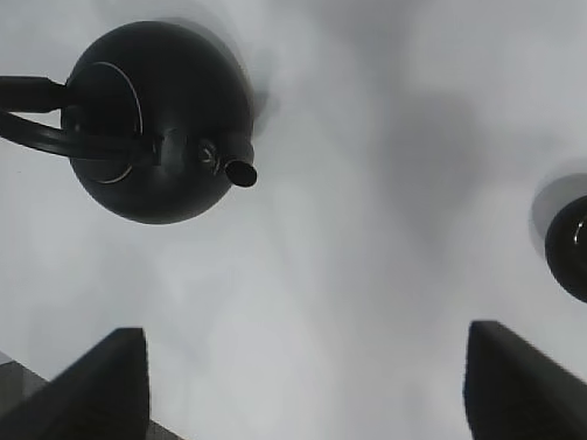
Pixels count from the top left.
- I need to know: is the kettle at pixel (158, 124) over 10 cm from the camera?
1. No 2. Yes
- 2
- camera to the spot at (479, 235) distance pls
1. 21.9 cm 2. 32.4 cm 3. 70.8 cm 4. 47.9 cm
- 2
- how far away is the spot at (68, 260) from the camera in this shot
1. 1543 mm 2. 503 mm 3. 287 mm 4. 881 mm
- 2
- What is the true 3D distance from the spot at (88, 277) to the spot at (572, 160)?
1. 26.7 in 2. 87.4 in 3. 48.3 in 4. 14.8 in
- 4
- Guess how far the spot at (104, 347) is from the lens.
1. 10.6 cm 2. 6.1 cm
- 1
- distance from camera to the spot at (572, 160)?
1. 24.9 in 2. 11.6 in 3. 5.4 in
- 2
